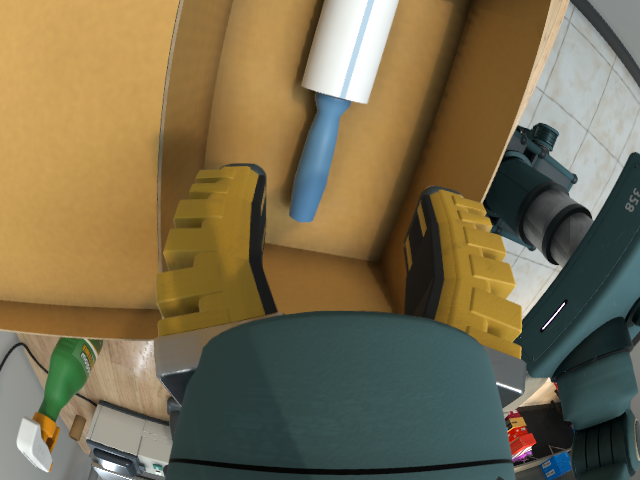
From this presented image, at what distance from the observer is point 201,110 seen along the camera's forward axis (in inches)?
8.47

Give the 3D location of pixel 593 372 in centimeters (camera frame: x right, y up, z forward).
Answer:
(41.0, -19.8, 32.3)

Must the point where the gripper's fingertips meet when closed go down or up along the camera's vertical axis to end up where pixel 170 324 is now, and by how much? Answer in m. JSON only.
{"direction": "down", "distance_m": 0.024}

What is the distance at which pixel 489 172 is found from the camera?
180 millimetres

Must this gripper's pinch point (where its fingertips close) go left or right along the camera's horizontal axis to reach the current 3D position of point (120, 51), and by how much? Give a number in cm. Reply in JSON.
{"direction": "left", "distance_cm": 10.7}

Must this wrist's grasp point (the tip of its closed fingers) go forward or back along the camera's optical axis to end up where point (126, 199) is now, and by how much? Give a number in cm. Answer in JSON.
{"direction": "forward", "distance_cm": 4.4}

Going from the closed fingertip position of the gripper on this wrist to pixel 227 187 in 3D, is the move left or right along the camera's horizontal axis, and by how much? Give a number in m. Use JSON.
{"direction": "left", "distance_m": 0.037}

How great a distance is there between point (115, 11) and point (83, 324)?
0.20m

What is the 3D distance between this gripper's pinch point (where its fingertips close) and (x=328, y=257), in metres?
0.21

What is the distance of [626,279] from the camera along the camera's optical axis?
0.967ft

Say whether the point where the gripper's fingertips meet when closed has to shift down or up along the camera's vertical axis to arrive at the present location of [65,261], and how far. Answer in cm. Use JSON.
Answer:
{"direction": "down", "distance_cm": 2.1}

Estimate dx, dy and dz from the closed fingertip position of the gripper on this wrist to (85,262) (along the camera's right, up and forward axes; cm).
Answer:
(-16.4, -2.1, 5.4)

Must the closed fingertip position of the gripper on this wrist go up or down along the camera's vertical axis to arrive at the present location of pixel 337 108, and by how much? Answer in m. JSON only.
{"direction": "up", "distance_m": 0.089}

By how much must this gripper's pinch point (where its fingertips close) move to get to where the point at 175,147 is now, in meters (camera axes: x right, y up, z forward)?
(-0.097, 0.051, 0.060)

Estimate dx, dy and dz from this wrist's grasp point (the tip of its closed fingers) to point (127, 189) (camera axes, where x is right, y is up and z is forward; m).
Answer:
(-0.119, 0.023, 0.041)

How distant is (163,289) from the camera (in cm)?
6.5

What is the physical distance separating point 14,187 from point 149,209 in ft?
0.31

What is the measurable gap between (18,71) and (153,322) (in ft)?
0.61

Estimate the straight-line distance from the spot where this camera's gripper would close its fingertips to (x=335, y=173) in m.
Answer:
0.18

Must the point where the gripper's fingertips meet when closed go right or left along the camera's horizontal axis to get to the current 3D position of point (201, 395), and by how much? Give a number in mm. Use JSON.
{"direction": "left", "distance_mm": 27}
